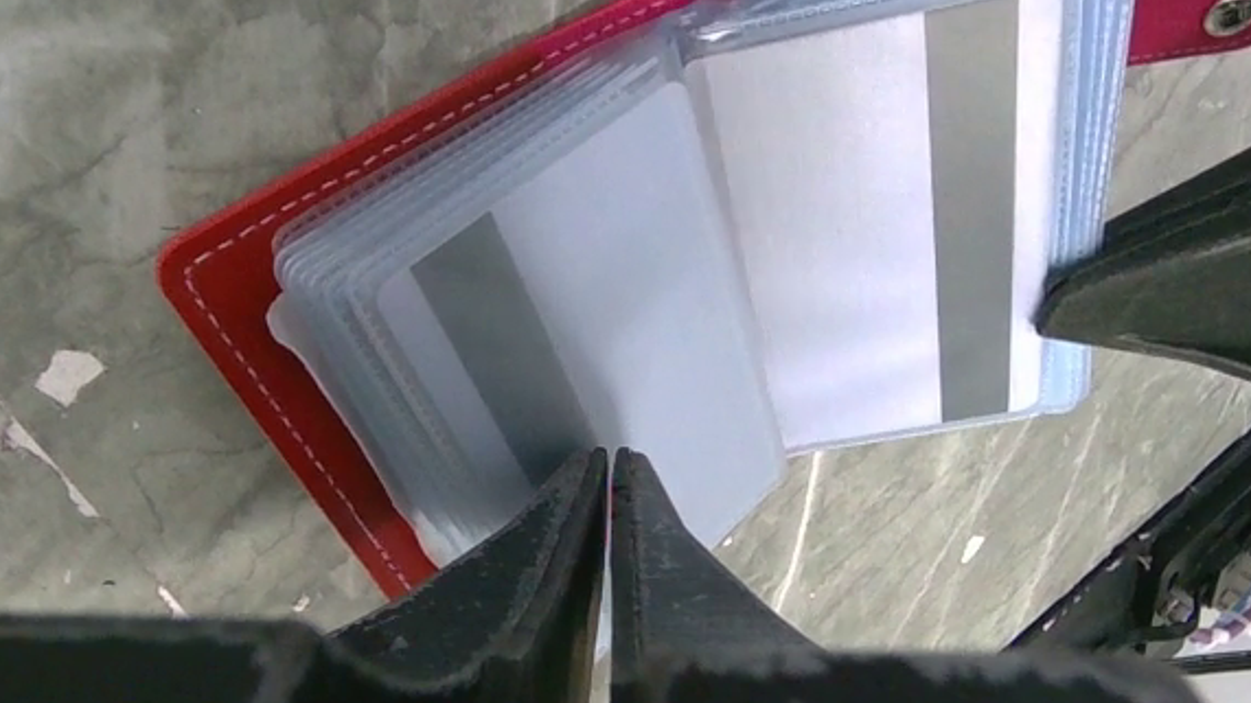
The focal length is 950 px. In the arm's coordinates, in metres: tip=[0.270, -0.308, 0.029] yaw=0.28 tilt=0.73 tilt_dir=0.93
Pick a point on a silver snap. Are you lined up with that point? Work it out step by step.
Silver snap: pixel (1234, 12)
Going straight down, the gripper lands at: (541, 414)
Gap right in the picture ≈ 0.137 m
Gap up in the picture ≈ 0.061 m
Picture right, in the arm's axes = (cos(yaw), sin(yaw)) = (cos(0.28), sin(0.28)) = (0.961, 0.276)
Picture up, in the arm's axes = (-sin(yaw), cos(yaw)) = (-0.276, 0.961)
Move = gap right × picture right + gap up × picture up = 0.137 × (0.961, 0.276) + 0.061 × (-0.276, 0.961) = (0.115, 0.096) m
Target = tip + move = (0.270, -0.308) + (0.115, 0.096) = (0.385, -0.212) m
Distance to move = √(0.115² + 0.096²) = 0.150 m
Lined up (within 0.02 m)? 0.150 ≥ 0.02, so no
